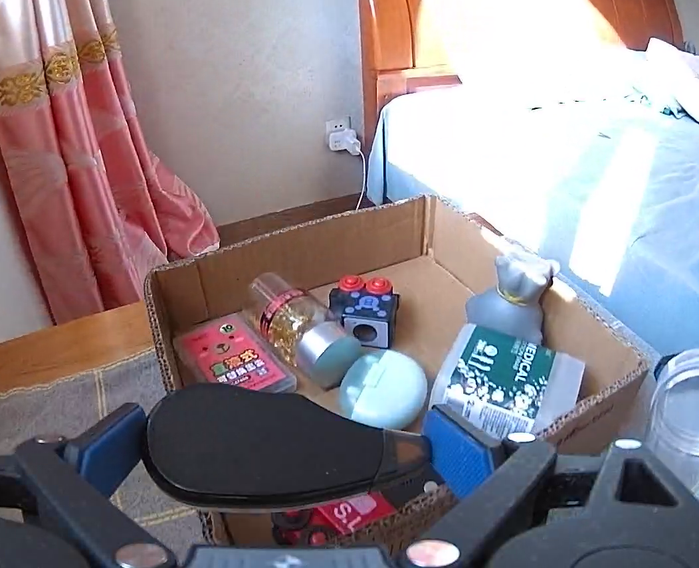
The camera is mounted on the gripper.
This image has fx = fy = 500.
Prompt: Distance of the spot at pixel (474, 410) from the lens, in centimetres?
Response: 27.1 cm

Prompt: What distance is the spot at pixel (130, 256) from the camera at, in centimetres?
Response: 87.7 cm

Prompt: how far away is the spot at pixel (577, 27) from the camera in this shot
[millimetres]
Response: 1500 mm

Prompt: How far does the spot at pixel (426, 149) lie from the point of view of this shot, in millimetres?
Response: 1216 mm

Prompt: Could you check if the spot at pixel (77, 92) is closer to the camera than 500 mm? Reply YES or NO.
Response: NO

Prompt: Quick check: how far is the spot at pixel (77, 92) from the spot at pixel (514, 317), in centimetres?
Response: 72.2 cm

